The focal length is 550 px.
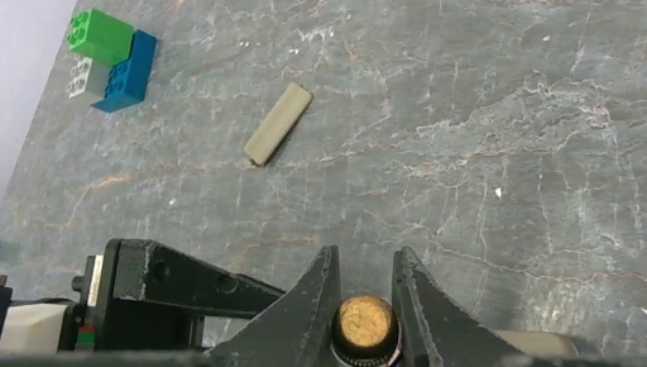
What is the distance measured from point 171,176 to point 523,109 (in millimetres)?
287

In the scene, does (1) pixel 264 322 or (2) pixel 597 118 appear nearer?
(1) pixel 264 322

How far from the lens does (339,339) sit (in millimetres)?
107

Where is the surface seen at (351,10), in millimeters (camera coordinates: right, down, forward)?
(19, -109, 346)

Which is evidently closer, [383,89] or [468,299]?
[468,299]

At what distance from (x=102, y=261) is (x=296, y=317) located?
12.7 cm

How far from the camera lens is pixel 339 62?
34.0cm

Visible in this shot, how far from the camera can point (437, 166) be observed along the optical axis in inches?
10.56

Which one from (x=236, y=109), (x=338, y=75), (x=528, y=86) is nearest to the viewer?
(x=528, y=86)

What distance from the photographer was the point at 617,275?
0.649 ft

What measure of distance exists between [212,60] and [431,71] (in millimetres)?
216

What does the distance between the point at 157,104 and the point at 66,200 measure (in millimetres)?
157

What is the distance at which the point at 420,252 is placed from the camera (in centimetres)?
26.2

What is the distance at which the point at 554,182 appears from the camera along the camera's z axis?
22.5 centimetres

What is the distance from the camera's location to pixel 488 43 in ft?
0.878

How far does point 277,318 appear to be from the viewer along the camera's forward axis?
0.312ft

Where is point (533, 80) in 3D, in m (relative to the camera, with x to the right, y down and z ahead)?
(0.097, -0.048, 0.245)

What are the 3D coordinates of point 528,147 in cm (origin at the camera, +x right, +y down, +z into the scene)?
(9.2, -1.6, 23.7)

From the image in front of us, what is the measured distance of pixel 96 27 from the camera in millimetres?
484

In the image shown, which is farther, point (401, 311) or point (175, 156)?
point (175, 156)

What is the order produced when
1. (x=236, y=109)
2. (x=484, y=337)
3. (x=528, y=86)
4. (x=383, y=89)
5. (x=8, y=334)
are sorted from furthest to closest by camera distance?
(x=236, y=109) > (x=383, y=89) > (x=528, y=86) > (x=8, y=334) > (x=484, y=337)

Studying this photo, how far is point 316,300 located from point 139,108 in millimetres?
446

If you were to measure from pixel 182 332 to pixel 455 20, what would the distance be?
0.204m
